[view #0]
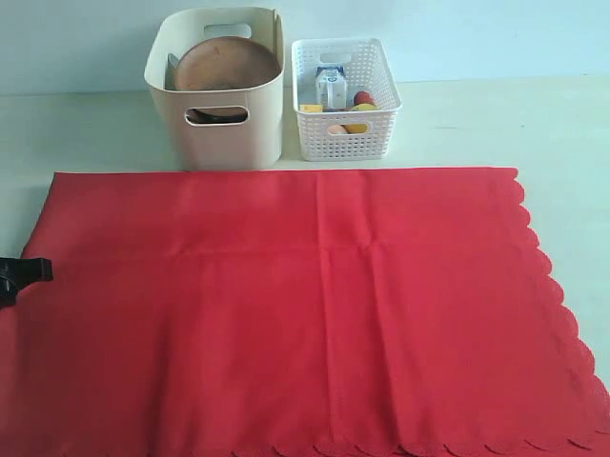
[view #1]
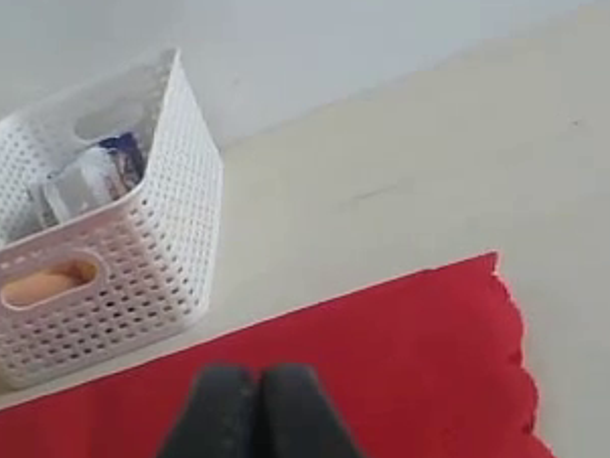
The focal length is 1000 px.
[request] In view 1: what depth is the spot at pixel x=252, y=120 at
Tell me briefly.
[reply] The camera is 720 mm from the spot at pixel x=252, y=120.
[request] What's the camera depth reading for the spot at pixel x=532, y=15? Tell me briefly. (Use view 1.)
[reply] The depth is 681 mm.
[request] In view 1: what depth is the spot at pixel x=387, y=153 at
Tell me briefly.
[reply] 626 mm.
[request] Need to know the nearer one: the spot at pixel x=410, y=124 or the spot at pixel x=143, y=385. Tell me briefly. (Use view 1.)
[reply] Closer: the spot at pixel x=143, y=385
